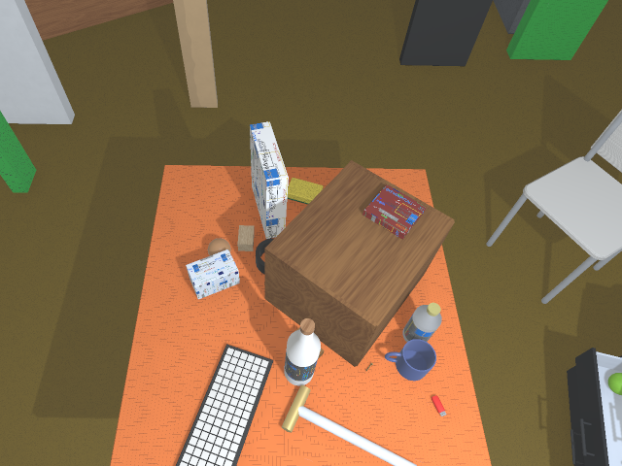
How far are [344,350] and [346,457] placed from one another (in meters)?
0.244

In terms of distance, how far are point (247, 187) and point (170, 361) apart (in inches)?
23.91

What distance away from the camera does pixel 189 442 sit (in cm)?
108.0

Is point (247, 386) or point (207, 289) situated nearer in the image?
point (247, 386)

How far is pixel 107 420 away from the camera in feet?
6.301

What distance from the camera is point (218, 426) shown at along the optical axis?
1.105 meters

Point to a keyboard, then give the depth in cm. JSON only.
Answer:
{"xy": [226, 410], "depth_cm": 112.7}

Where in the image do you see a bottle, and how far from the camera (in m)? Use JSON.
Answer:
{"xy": [301, 353], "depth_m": 1.023}

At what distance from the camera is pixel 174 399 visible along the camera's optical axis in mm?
1142

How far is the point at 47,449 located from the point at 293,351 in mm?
1451

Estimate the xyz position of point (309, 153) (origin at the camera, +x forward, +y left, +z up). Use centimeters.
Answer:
(285.3, 1.1, 47.9)

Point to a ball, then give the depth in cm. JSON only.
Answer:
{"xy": [218, 246], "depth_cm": 132.1}

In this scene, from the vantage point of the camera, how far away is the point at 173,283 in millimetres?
1315

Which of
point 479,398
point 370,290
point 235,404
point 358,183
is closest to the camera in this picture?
point 370,290

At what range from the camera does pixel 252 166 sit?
1424 mm

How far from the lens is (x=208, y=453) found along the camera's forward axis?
1.068 meters

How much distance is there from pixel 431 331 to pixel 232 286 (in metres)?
0.545

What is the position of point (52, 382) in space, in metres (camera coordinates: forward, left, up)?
(1.982, 1.132, -0.660)

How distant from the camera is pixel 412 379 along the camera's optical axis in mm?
1214

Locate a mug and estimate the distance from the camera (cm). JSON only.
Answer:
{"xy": [415, 357], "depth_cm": 125.6}

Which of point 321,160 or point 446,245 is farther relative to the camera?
point 321,160
